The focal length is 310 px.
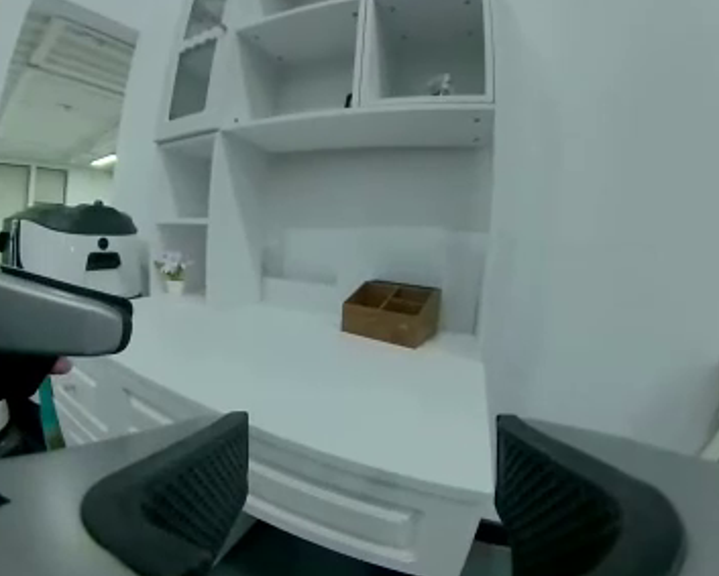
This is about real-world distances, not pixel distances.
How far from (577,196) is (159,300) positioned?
4.008ft

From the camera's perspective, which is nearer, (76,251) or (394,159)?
(394,159)

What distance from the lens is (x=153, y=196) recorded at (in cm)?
85.8

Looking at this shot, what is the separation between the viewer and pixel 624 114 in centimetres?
57.9

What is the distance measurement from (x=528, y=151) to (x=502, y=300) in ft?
1.31

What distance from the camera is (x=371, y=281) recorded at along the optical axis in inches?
32.36

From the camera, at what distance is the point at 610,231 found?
0.64 metres

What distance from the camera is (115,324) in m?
0.12

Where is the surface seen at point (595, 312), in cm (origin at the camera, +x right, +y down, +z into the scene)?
(60.6, 7.1, 67.9)

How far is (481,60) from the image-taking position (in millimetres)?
695

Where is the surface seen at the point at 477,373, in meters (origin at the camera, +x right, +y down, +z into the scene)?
(0.215, 0.158, 0.537)

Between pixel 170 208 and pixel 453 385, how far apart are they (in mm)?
973

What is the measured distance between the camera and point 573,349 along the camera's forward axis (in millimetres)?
711

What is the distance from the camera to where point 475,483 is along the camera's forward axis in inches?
10.44

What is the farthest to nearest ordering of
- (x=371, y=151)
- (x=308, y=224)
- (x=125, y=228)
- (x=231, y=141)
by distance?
1. (x=125, y=228)
2. (x=308, y=224)
3. (x=371, y=151)
4. (x=231, y=141)

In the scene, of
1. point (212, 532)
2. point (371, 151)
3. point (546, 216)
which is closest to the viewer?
point (212, 532)

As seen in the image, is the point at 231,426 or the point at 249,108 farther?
the point at 249,108

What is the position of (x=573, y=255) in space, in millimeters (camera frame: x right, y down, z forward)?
(543, -76, 686)

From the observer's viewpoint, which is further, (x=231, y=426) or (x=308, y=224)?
(x=308, y=224)

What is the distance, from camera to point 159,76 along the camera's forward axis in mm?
1266

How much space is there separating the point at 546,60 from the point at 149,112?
1.81 m

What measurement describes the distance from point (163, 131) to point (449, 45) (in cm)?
90.1

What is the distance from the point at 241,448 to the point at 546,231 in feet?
2.71
